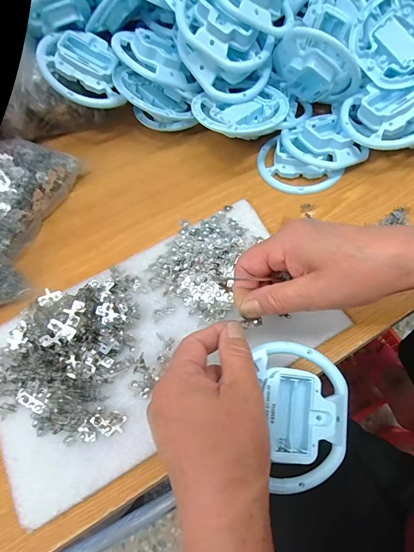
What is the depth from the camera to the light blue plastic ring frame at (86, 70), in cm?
38.3
